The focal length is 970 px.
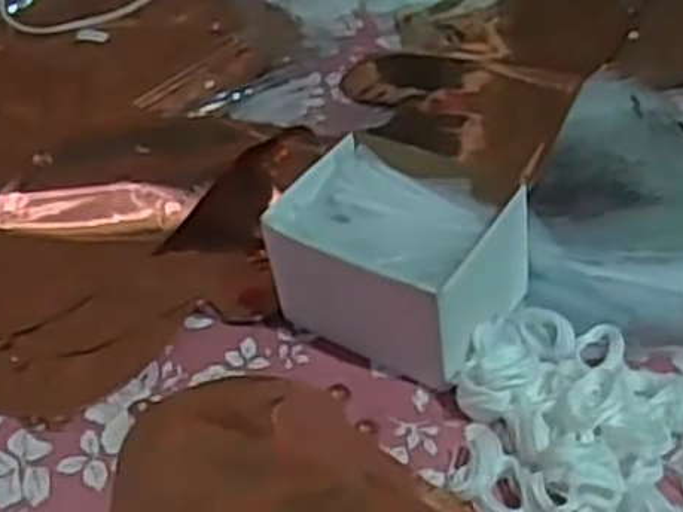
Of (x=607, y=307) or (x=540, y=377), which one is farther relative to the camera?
(x=607, y=307)

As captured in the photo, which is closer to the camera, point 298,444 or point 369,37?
point 298,444

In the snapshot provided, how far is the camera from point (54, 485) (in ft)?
1.570

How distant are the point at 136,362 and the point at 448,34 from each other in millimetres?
457

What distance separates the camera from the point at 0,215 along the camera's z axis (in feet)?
2.120

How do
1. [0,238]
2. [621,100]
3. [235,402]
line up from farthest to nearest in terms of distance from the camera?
[621,100], [0,238], [235,402]

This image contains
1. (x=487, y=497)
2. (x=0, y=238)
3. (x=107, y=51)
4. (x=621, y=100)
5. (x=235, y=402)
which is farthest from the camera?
(x=107, y=51)

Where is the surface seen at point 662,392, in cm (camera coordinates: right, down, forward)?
(15.8, 6.7, 48.4)

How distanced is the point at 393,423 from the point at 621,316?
150 mm

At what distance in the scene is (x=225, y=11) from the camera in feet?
2.734

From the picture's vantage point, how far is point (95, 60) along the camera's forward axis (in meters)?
0.800

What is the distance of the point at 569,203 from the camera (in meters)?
0.626

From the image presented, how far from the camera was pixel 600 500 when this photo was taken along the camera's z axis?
1.447 ft

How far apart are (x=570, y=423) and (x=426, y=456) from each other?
72mm

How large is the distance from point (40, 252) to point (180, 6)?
0.297 m

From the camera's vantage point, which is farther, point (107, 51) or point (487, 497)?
point (107, 51)

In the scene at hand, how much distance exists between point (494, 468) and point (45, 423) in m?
0.237

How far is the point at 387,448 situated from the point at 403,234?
0.113 metres

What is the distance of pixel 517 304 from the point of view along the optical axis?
1.809 feet

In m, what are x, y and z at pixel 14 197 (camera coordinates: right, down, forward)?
(-0.223, -0.040, 0.652)

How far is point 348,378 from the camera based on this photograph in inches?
20.78

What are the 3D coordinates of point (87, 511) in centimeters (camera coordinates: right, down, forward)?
(-12.3, 12.4, 46.4)

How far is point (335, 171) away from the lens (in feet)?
1.789
